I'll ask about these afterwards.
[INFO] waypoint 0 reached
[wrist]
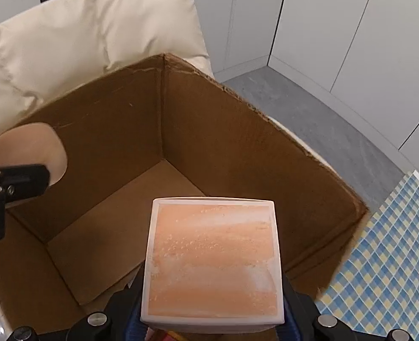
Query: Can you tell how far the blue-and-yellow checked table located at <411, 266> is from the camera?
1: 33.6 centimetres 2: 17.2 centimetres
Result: 1
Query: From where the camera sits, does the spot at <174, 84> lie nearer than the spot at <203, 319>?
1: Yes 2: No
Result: 2
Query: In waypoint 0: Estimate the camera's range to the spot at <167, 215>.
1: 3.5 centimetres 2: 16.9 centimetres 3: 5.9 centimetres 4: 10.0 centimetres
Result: 4
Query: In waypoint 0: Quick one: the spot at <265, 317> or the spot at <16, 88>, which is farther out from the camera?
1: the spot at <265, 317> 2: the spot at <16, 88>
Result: 2
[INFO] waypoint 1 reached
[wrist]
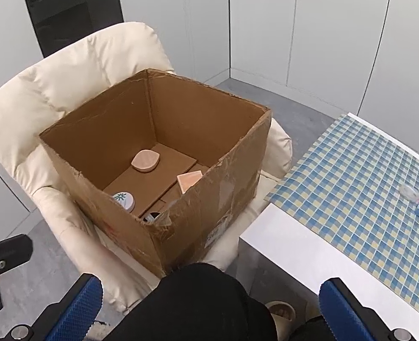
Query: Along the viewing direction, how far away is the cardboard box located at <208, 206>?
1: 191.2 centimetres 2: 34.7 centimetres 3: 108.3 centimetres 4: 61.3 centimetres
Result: 2
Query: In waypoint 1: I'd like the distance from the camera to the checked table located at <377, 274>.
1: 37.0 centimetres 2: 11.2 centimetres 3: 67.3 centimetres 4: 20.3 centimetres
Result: 1
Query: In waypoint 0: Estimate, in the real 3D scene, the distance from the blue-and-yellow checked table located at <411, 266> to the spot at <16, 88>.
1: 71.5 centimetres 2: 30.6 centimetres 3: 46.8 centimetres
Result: 1
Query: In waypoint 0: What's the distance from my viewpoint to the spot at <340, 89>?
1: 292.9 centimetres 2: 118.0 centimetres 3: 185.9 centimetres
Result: 2
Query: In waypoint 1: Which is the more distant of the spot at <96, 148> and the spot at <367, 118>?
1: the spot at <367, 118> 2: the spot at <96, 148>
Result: 1
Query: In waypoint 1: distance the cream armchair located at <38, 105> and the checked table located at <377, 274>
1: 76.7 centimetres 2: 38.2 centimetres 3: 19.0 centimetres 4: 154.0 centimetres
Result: 1
